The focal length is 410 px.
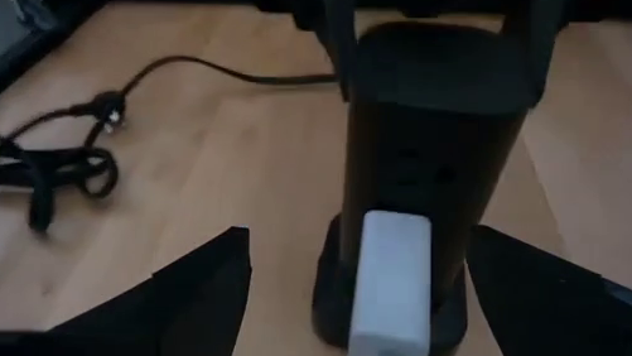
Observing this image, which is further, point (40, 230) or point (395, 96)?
point (40, 230)

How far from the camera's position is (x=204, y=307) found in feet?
0.243

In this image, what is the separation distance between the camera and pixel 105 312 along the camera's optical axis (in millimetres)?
63

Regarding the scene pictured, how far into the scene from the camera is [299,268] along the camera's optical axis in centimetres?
25.0

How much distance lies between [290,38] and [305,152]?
0.191 m

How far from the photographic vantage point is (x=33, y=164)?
0.896 ft

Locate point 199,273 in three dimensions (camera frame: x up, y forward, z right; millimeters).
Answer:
(-18, 77, -22)

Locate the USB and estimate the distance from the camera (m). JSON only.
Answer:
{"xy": [389, 298], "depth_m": 0.120}

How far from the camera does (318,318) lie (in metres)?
0.213

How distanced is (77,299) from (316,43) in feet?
1.090

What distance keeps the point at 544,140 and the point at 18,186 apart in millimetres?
399

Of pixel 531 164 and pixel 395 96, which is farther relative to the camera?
pixel 531 164

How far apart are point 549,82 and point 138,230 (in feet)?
1.269

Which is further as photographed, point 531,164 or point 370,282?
point 531,164

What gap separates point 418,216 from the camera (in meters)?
0.141

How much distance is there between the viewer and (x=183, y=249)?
26.0 cm

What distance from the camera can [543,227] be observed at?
10.57 inches

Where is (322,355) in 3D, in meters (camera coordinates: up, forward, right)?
(-0.092, 0.213, 0.003)
